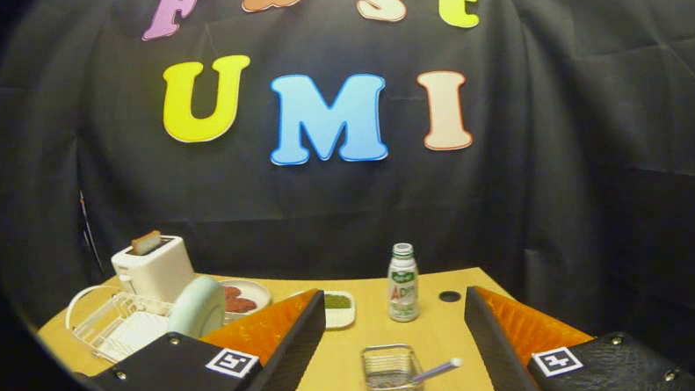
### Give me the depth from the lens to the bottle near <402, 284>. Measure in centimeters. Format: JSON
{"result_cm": 51.9}

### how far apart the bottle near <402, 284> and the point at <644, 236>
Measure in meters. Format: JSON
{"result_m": 0.623}

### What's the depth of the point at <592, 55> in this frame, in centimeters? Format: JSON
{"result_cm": 51.0}

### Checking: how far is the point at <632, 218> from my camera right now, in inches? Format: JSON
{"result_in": 18.0}

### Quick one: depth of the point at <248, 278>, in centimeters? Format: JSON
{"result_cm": 78.6}

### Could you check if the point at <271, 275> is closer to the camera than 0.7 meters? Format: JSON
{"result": false}

